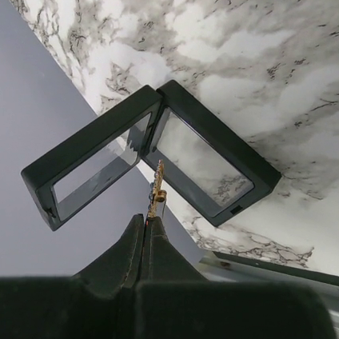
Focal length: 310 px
How far does the open black hinged case seen at column 91, row 136 lie from the point of view of this shot in millimeters? Answer in a sentence. Answer: Seen from the camera, the open black hinged case seen at column 91, row 136 lies at a depth of 127 millimetres.
Estimate how far from the lens the surface at column 204, row 8 is. In millimeters, please. Answer in a sentence. Answer: Looking through the camera, the surface at column 204, row 8 is about 113 millimetres away.
What's the depth to the surface at column 281, row 107 in millimeters? Answer in a sentence. Answer: The depth of the surface at column 281, row 107 is 118 millimetres.
How far does the camera sit from the surface at column 38, row 201 in millimeters? Answer in a sentence. Answer: From the viewpoint of this photo, the surface at column 38, row 201 is 124 millimetres away.
Estimate the camera's range to the surface at column 56, row 195. In millimeters, please. Answer in a sentence. Answer: The range from the camera to the surface at column 56, row 195 is 146 millimetres.
I'd like to know the distance between the open black hinged case seen at column 91, row 136 and the surface at column 144, row 130. In millimeters, please. Answer in a sentence. Answer: In the real scene, the open black hinged case seen at column 91, row 136 and the surface at column 144, row 130 are separated by 39 millimetres, point to point.
